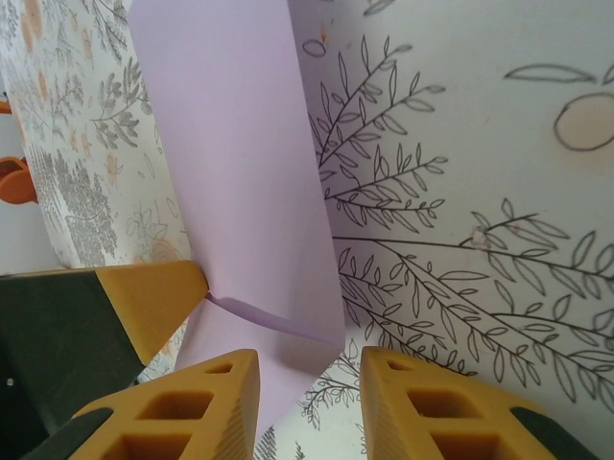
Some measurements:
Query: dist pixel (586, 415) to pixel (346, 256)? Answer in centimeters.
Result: 6 cm
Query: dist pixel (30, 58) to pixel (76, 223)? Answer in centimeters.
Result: 13 cm
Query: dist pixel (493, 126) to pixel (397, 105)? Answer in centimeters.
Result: 2 cm
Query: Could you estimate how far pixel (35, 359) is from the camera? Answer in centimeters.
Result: 11 cm
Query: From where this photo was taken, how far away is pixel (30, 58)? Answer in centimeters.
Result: 30 cm
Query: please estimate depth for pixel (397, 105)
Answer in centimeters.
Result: 7 cm
